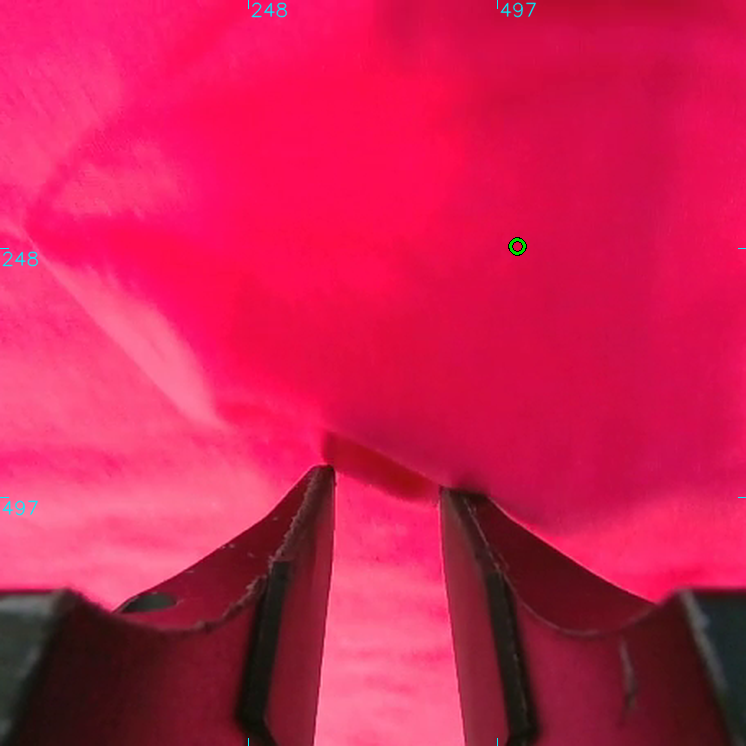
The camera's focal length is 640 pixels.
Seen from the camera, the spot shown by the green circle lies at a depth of 128 millimetres.
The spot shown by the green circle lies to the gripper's right.
